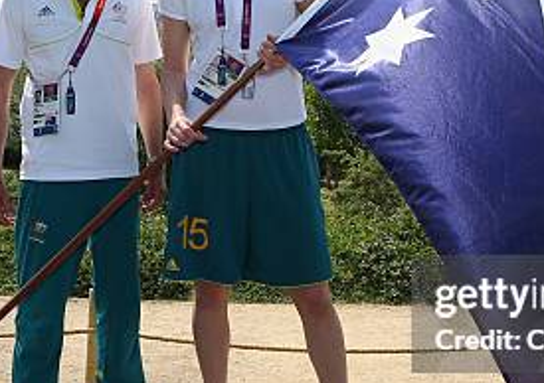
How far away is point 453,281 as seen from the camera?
10.5 ft

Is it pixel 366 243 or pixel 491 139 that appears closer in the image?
pixel 491 139

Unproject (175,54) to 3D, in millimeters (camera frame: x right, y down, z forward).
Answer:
(-337, -479, 4401)

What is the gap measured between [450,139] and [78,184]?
62.9 inches

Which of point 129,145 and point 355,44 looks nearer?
point 355,44

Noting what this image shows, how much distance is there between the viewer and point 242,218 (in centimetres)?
435

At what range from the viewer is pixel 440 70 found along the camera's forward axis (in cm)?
349

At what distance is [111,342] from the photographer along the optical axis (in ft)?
15.5

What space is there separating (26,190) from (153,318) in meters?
3.41

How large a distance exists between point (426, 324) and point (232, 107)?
399 centimetres

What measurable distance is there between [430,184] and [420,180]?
33 mm

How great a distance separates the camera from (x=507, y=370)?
3.15m

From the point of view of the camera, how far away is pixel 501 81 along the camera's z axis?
3.39 m

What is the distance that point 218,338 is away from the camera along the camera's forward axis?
4586 millimetres

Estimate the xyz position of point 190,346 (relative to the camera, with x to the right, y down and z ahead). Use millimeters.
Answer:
(-445, 853, 6969)

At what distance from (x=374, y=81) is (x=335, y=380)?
1.35 meters

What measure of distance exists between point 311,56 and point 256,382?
282 centimetres

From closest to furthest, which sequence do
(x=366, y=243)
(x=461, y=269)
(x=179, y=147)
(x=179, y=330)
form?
(x=461, y=269) → (x=179, y=147) → (x=179, y=330) → (x=366, y=243)

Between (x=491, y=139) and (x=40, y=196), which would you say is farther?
(x=40, y=196)

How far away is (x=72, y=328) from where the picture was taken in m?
7.48

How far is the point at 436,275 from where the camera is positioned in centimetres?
895

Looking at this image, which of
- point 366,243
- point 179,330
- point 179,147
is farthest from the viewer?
point 366,243

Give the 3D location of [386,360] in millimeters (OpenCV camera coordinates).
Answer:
(610, 898, 6710)
